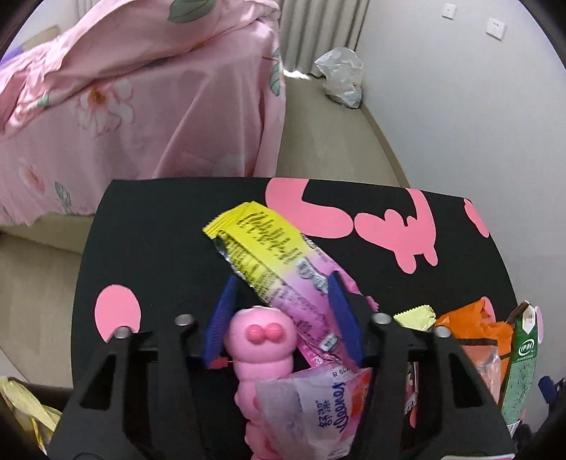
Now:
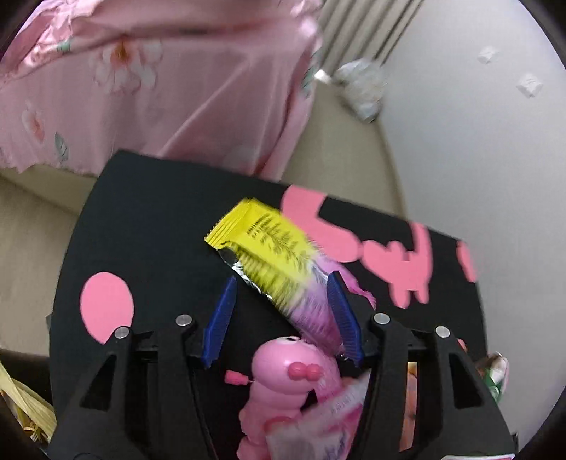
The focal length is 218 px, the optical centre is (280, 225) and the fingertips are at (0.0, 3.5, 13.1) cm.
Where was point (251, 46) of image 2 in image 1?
[209, 61]
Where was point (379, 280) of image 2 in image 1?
[380, 249]
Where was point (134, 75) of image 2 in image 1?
[113, 114]
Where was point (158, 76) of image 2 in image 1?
[134, 109]
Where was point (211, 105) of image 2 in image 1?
[187, 123]
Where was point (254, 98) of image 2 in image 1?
[225, 108]
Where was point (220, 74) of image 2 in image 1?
[188, 94]
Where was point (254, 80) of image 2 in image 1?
[220, 91]
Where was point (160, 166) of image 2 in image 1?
[151, 185]
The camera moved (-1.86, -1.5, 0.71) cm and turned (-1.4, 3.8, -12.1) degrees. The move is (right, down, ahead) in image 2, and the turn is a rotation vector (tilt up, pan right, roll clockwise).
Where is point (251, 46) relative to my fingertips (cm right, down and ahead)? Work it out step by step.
Same point in image 1: (209, 61)
Lens distortion: too large to triangulate
Depth by eye ≈ 15.0 cm
Right of the camera ≈ -2.7 cm
Down from the camera ≈ -16.7 cm
From the fingertips = (right, down, depth) - fingertips = (-2.7, -16.7, 15.0) - (0.0, 3.5, 13.1) = (-2.7, -20.2, 1.9) cm
Is that point where the fingertips would close? no
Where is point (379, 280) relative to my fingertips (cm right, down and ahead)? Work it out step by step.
Same point in image 1: (380, 249)
Lens distortion: too large to triangulate
Depth by eye ≈ 17.1 cm
Right of the camera ≈ 8.6 cm
Down from the camera ≈ 4.8 cm
From the fingertips = (right, down, depth) - fingertips = (8.6, 4.8, 17.1) - (0.0, 3.5, 13.1) = (8.6, 1.3, 4.0) cm
Is that point where the fingertips would close? no
